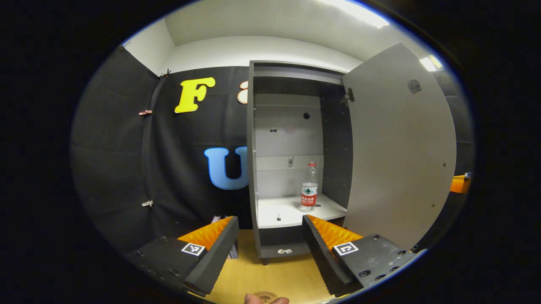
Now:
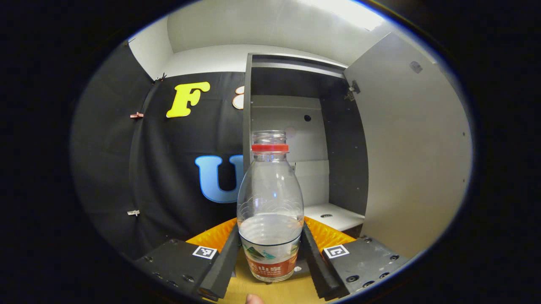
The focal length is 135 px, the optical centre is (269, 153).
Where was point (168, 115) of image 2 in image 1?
[176, 110]
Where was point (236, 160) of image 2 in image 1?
[241, 151]
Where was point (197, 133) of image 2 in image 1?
[205, 128]
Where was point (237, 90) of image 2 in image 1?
[241, 85]
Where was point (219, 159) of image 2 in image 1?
[226, 151]
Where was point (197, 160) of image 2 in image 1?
[206, 152]
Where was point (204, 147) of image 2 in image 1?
[212, 140]
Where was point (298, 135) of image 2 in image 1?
[297, 132]
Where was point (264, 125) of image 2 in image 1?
[266, 122]
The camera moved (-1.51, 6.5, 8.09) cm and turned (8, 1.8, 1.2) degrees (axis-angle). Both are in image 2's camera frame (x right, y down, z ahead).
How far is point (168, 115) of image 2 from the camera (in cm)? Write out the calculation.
In image 1: (176, 110)
Lens distortion: too large to triangulate
Depth by eye ≈ 65.6 cm
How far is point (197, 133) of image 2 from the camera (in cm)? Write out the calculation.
In image 1: (205, 128)
Lens distortion: too large to triangulate
Depth by eye ≈ 68.9 cm
